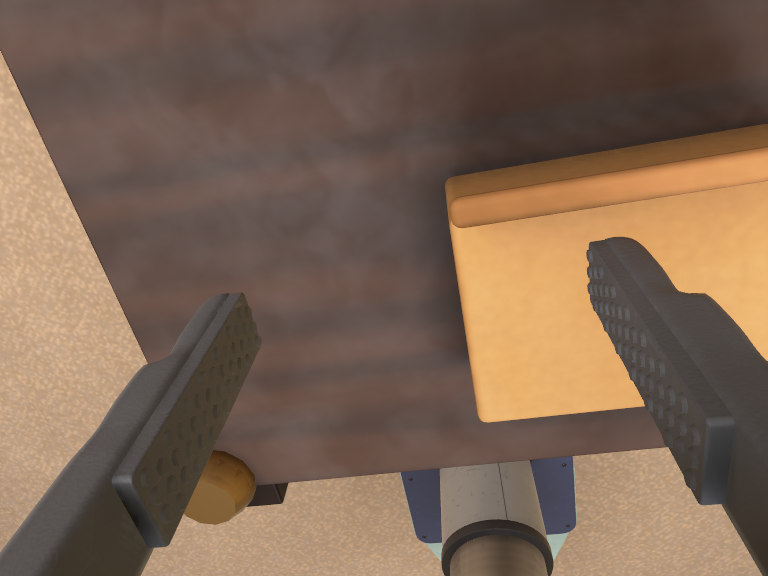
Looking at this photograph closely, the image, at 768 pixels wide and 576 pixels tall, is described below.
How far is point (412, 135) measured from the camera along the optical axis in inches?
9.45

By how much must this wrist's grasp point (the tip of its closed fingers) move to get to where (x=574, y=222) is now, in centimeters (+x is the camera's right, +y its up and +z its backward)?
(6.1, 2.5, -6.7)

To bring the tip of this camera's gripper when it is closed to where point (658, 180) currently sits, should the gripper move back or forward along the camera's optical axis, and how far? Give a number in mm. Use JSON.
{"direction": "back", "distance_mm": 35}

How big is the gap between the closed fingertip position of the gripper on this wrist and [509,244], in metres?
0.084

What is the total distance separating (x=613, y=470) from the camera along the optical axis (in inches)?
54.05

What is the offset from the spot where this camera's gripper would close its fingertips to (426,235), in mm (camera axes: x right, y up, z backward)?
(13, 26, -127)

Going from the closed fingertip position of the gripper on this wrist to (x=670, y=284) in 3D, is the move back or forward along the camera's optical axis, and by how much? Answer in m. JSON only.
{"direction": "back", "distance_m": 0.031}

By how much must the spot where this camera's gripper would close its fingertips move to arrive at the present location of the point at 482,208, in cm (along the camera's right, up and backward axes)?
(1.1, 1.7, 3.0)

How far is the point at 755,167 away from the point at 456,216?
0.052 m

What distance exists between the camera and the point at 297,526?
154.2 cm

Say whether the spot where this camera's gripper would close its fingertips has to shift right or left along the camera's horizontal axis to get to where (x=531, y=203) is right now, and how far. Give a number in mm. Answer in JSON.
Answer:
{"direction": "right", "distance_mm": 20}

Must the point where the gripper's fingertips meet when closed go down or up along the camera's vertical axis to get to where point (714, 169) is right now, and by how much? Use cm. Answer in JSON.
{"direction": "up", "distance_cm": 2.3}

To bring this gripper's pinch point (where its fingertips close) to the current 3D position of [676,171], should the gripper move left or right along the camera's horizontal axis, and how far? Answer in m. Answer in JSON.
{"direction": "right", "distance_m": 0.045}

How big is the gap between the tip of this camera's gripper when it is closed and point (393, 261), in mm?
135

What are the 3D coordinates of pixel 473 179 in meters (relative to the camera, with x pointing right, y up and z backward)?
(0.038, 0.046, -0.238)

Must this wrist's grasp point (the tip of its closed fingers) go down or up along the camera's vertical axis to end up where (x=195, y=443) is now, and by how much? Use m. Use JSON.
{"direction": "down", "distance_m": 0.027}

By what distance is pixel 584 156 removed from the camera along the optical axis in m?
0.237

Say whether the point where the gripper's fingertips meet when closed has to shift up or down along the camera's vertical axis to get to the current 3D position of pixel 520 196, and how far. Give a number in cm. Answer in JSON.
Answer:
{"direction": "up", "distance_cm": 1.9}
